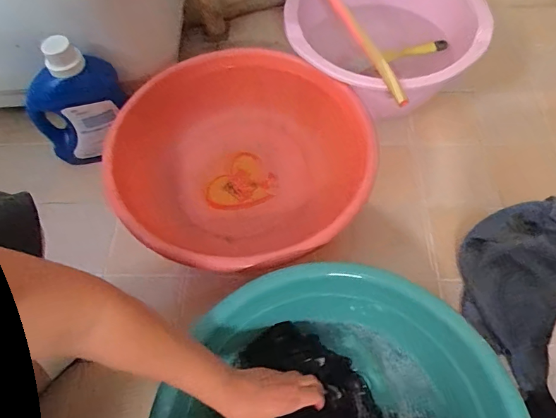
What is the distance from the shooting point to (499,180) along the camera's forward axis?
82.4 cm

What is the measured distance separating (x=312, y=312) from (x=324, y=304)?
0.035 meters

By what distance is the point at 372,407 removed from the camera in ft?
1.977

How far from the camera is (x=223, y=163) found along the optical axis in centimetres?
80.2

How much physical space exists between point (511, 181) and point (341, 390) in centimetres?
53.9

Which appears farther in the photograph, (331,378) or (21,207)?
(331,378)

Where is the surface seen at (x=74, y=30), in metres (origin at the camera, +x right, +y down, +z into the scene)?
(-0.379, -0.332, 0.780)

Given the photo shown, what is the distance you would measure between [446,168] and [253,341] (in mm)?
523

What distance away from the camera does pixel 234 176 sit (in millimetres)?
787

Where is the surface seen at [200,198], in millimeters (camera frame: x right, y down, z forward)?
(-143, -19, 766)

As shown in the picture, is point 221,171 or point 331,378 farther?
point 221,171

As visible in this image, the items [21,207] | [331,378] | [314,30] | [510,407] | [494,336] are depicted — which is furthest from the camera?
[314,30]

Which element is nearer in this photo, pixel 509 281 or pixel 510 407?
pixel 510 407

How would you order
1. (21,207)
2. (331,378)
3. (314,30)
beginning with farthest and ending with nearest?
(314,30) > (331,378) > (21,207)

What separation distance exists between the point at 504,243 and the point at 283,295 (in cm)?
40.9

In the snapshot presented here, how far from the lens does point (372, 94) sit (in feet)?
2.560

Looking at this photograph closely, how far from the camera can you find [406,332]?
2.036ft

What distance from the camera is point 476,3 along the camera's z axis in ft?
2.574

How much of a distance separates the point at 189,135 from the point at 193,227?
18.1 cm

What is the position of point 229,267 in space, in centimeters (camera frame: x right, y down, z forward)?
(-6.9, 8.3, 59.9)

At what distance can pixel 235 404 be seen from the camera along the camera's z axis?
479mm

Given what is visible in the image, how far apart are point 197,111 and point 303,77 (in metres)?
0.215

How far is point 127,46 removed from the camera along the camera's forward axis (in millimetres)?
849
